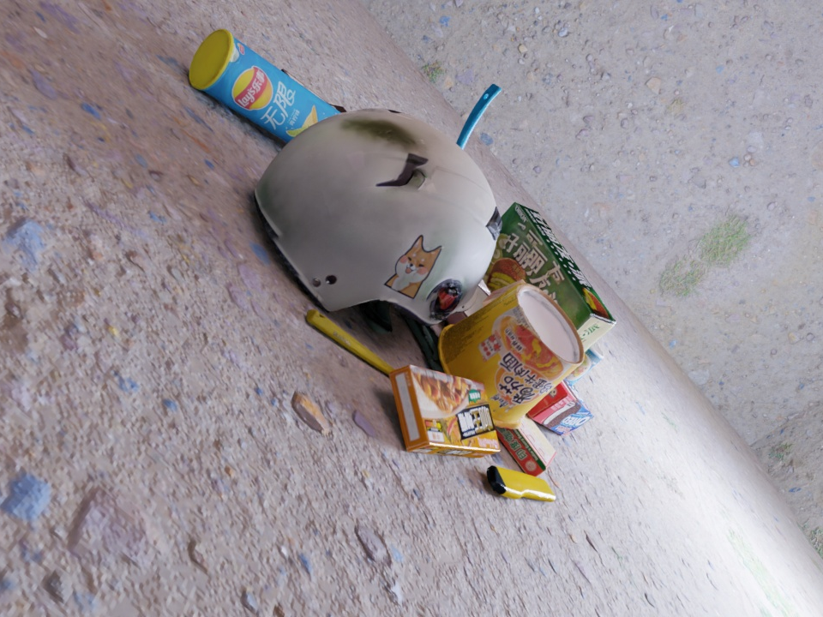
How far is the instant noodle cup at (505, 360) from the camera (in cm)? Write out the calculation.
Edge pixels: (453, 375), (545, 292)
Actual span across the line of sight: about 13.7 cm
Apparent span = sqrt((545 - 453)^2 + (375 - 292)^2) = 124 px
Focal length: about 790 px
Depth = focal length * actual span / apparent span = 790 * 13.7 / 124 = 87.3 cm
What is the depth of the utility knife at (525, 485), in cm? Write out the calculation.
Edge pixels: (487, 478), (554, 494)
Actual span across the line of sight: about 7.3 cm
Apparent span = sqrt((554 - 487)^2 + (494 - 478)^2) = 69 px
Depth = focal length * actual span / apparent span = 790 * 7.3 / 69 = 83.6 cm
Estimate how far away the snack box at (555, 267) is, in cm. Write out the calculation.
Edge pixels: (502, 214), (594, 343)
Actual span across the line of sight: about 22.7 cm
Apparent span = sqrt((594 - 502)^2 + (343 - 214)^2) = 158 px
Depth = focal length * actual span / apparent span = 790 * 22.7 / 158 = 113.5 cm
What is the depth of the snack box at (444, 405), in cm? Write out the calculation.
Edge pixels: (396, 410), (490, 410)
Actual span across the line of sight: about 9.0 cm
Apparent span = 490 - 396 = 94 px
Depth = focal length * actual span / apparent span = 790 * 9.0 / 94 = 75.6 cm
